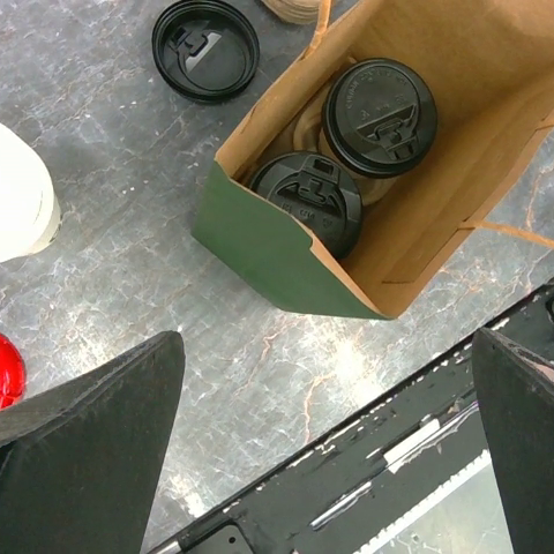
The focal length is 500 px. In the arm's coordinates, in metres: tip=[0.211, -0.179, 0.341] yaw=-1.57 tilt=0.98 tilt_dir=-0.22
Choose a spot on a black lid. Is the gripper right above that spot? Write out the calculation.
Black lid: pixel (203, 37)
Where the gripper would land: (220, 319)
Offset right in the image ~ -0.019 m
Offset up in the image ~ 0.255 m
Image right, in the arm's axes = (cos(yaw), sin(yaw)) = (cos(-1.57), sin(-1.57)) = (0.001, -1.000)
Image up, in the arm's axes = (-sin(yaw), cos(yaw)) = (1.000, 0.001)
Move = offset right * image right + offset up * image up = -0.019 * (0.001, -1.000) + 0.255 * (1.000, 0.001) = (0.255, 0.019) m
New position = tip + move = (0.211, -0.179) + (0.255, 0.019) = (0.466, -0.160) m
Distance to move = sqrt(0.255**2 + 0.019**2) = 0.256 m
Lined up (within 0.02 m)? 0.256 >= 0.02, so no
